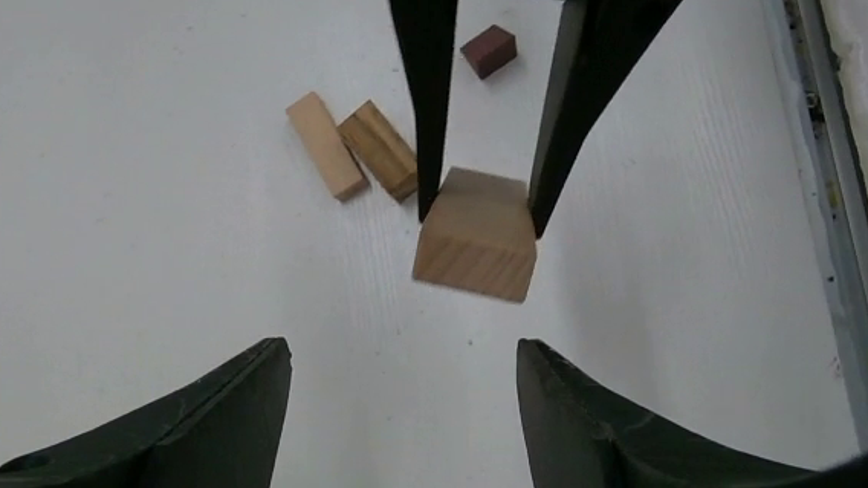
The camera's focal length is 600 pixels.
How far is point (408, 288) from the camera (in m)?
0.403
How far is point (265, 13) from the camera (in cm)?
44.4
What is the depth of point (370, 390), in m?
0.402
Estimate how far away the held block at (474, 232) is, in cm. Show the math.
Physical size: about 3.0 cm
Edge pixels: (426, 221), (536, 246)
Size in pixels = sqrt((536 - 426)^2 + (246 - 221)^2) = 113 px
Depth = focal length * physical size / size in pixels = 600 * 3.0 / 113 = 15.9 cm
